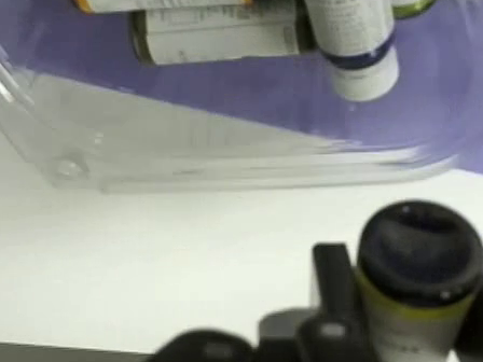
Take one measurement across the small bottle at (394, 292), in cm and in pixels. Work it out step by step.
Real size ≈ 2.2 cm
Opposite edges: (355, 275), (463, 322)
Size in pixels = √((463 − 355)² + (322 − 275)²) = 118 px
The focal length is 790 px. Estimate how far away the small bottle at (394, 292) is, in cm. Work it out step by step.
Distance from the camera = focal length × real size ÷ size in pixels = 790 × 2.2 ÷ 118 = 14.7 cm
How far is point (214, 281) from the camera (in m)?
0.474
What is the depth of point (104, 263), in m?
0.465
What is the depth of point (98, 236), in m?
0.437
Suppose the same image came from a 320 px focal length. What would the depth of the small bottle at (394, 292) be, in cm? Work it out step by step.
Distance from the camera = focal length × real size ÷ size in pixels = 320 × 2.2 ÷ 118 = 6.0 cm
